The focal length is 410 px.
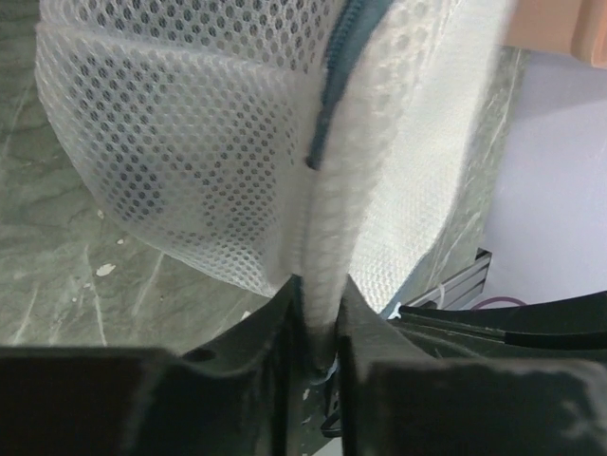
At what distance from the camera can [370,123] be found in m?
0.085

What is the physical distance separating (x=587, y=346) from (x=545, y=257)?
0.454 m

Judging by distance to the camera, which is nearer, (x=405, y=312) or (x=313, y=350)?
(x=313, y=350)

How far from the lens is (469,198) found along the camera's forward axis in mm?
505

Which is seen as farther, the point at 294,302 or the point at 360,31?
the point at 294,302

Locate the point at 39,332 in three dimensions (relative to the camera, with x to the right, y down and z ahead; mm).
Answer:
(-120, 48, 196)

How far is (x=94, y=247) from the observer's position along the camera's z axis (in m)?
0.200

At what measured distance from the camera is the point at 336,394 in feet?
1.298

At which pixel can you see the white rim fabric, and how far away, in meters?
(322, 285), 0.106 meters

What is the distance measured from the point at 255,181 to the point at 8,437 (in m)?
0.101

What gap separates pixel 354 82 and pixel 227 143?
0.054 m

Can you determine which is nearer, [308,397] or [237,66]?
[237,66]

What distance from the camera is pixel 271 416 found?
2.83 inches

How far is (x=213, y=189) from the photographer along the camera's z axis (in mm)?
133

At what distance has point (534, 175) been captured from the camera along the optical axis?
1.865 feet

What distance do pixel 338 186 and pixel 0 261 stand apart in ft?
0.515

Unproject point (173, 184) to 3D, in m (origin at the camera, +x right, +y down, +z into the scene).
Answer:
(-0.041, -0.014, 0.135)

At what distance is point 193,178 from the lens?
13.3 cm
